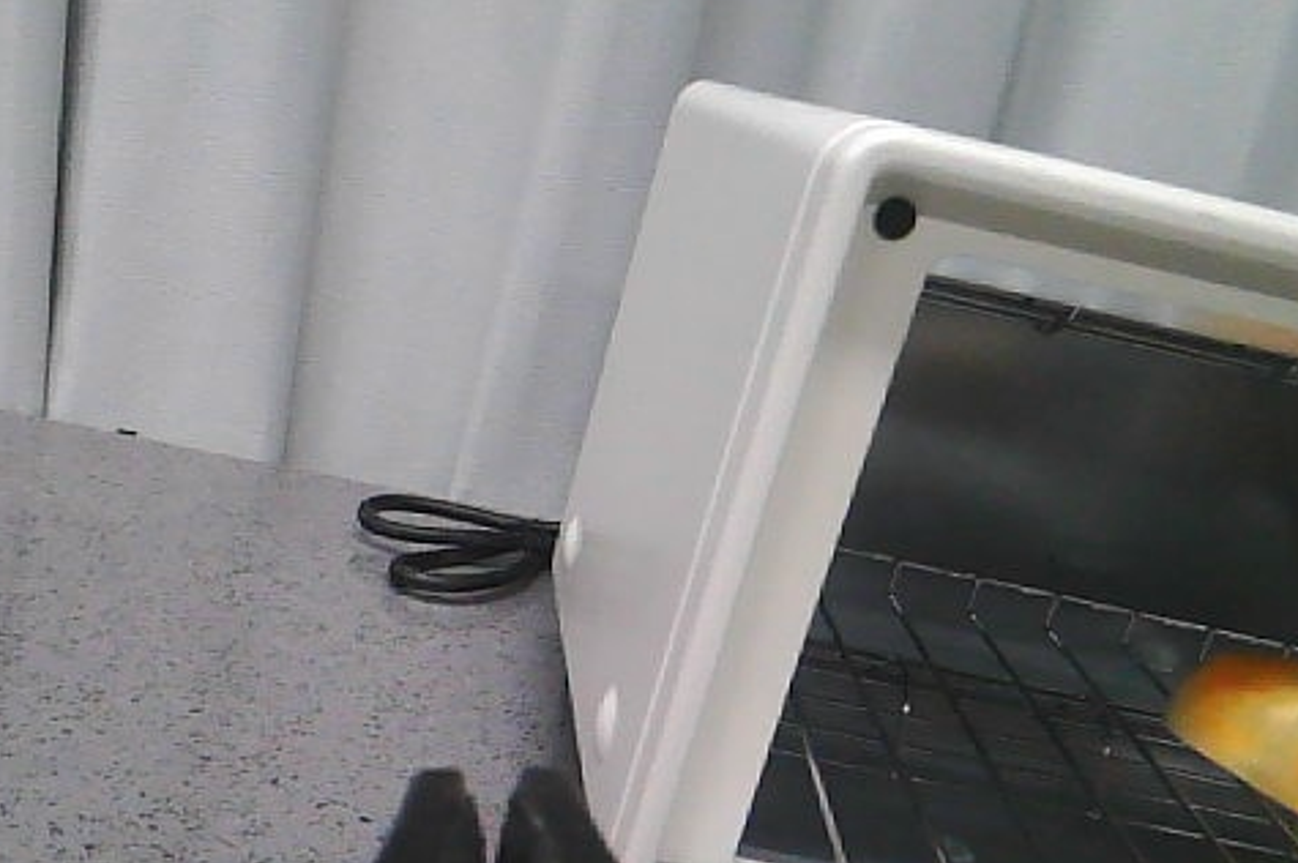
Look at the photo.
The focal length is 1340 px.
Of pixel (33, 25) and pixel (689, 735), pixel (689, 735) is lower.
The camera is 20.9 cm above the counter.
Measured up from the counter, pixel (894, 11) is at 24.5 cm.
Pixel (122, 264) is 7.6 cm above the counter.
